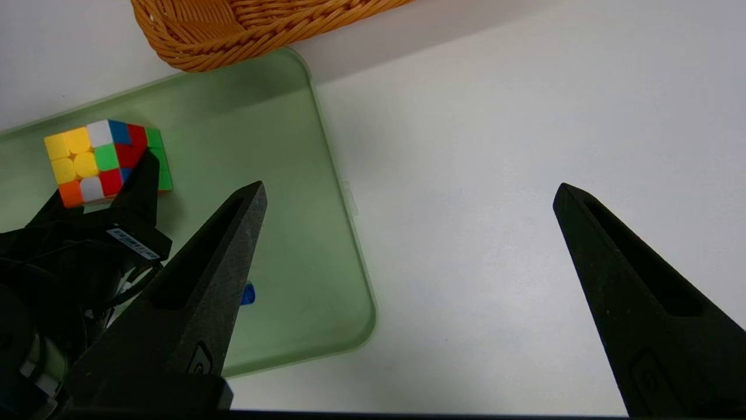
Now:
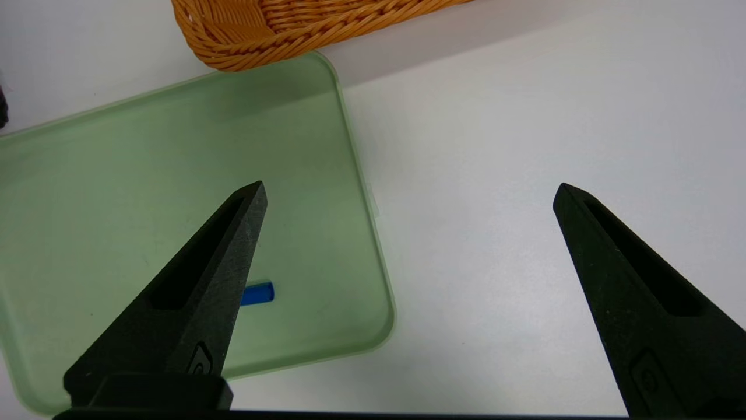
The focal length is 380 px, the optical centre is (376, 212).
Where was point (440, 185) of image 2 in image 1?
[420, 181]
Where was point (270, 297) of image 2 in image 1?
[251, 299]
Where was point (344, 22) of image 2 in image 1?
[309, 18]
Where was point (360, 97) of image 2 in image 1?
[335, 94]
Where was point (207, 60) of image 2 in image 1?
[171, 61]
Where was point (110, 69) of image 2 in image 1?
[79, 70]
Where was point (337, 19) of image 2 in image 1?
[303, 15]
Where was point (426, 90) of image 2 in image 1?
[402, 85]
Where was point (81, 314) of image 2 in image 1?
hidden
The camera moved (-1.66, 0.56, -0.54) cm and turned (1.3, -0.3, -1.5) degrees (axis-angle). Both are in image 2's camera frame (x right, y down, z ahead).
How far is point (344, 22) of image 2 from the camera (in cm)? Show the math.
Same point in image 1: (309, 18)
Lens distortion: small
With the camera's turn undone = (309, 18) rotated by (-1.3, 0.3, 1.5) degrees = (317, 27)
Shift in x = 317 - 344 = -27 px
Pixels from centre = 317 - 376 = -59 px
Depth = (focal length · move right - pixels from centre · move ahead) / shift = (380 · (-1.66) - (-59) · (-0.54)) / (-27) = (-630.8 - 31.86) / (-27) = -662.66 / (-27) = 24.5 cm
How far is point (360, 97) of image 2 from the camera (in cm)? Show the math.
Same point in image 1: (335, 94)
Lens distortion: small
With the camera's turn undone = (335, 94) rotated by (-1.3, 0.3, 1.5) degrees = (340, 102)
Shift in x = 340 - 360 = -20 px
Pixels from centre = 340 - 376 = -36 px
Depth = (focal length · move right - pixels from centre · move ahead) / shift = (380 · (-1.66) - (-36) · (-0.54)) / (-20) = (-630.8 - 19.44) / (-20) = -650.24 / (-20) = 32.5 cm
